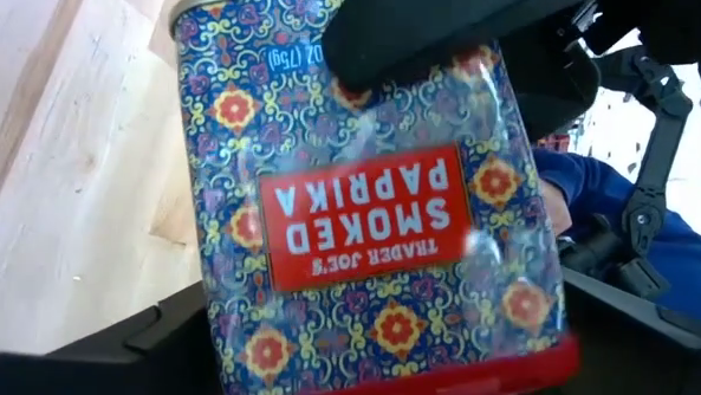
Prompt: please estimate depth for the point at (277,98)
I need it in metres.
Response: Roughly 0.070 metres from the viewpoint.

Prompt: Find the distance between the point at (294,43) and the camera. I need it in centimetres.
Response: Roughly 7.2 centimetres from the viewpoint.

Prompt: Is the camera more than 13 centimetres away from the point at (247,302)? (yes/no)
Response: No

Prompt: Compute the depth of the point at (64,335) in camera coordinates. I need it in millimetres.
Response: It's about 229 millimetres away.

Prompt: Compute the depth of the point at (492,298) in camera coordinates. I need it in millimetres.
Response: Somewhere near 65 millimetres.

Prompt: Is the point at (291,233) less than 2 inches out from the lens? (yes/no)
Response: No

